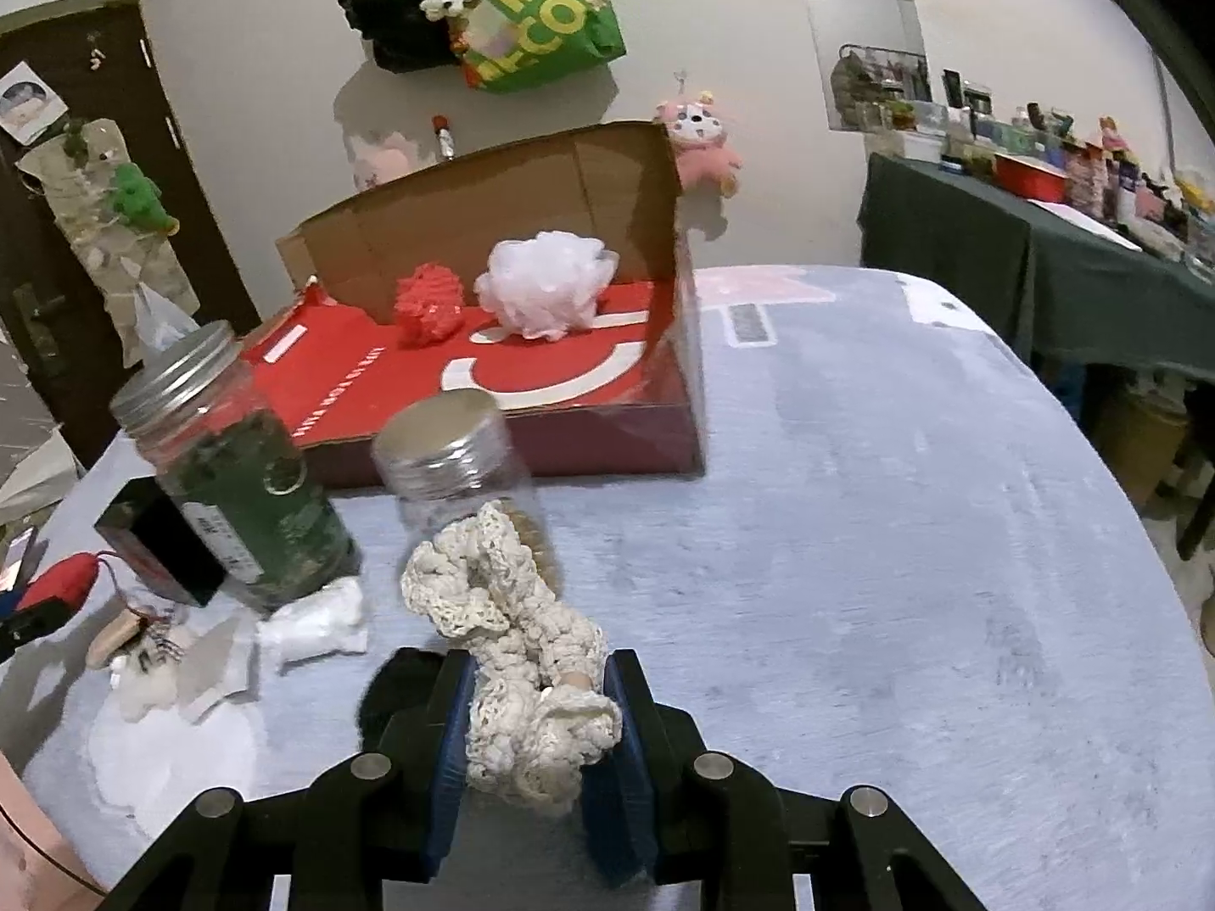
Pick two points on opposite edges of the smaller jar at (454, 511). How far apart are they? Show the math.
Real span ≈ 4.2 cm
Endpoints: (409, 531), (530, 478)
Span in the image = √((530 − 409)² + (531 − 478)²) = 132 px
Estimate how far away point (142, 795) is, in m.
0.164
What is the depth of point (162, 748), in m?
0.182
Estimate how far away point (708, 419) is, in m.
0.244
